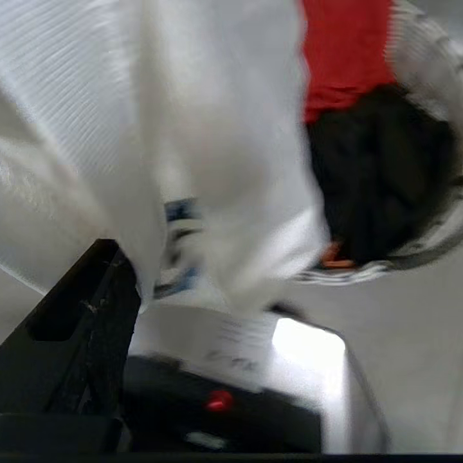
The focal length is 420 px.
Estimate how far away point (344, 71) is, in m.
0.46
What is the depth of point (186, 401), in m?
0.51
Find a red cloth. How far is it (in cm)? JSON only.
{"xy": [348, 23], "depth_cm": 44.6}
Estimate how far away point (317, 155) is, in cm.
48.1
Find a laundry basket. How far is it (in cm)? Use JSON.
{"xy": [430, 68], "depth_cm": 53.4}
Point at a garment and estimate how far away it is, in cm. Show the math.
Position in the image: (382, 148)
Opposite edges: (368, 93), (406, 241)
Apparent span = √((406 − 368)² + (241 − 93)²) = 153 px
Actual span ≈ 18.2 cm
Depth = focal length × actual span ÷ apparent span = 420 × 18.2 ÷ 153 = 50.0 cm
